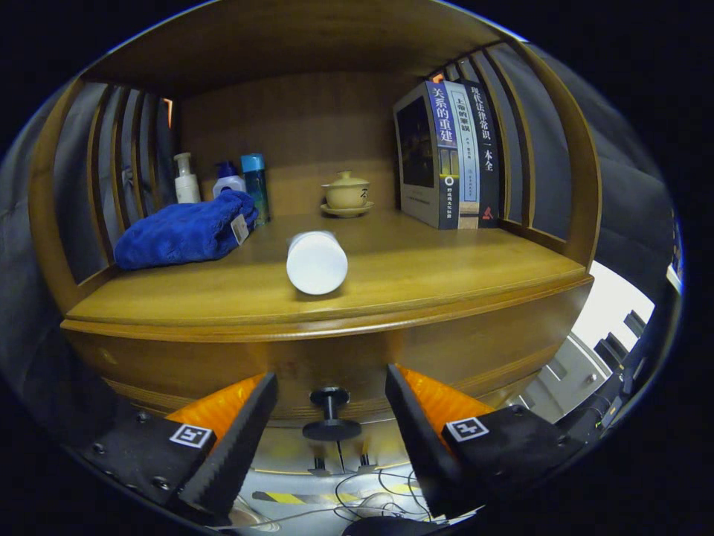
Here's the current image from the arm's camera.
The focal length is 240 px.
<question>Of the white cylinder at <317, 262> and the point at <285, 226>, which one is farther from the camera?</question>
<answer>The point at <285, 226>.</answer>
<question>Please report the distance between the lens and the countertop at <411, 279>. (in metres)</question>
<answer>0.173 m.</answer>
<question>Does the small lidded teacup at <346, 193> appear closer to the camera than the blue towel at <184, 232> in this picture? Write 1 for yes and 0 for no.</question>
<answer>0</answer>
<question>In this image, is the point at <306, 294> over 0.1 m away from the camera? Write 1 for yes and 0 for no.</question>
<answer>1</answer>
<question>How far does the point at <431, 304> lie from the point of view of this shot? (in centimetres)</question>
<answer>14.6 cm.</answer>
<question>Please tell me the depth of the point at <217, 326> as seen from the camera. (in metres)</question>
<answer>0.129 m.</answer>
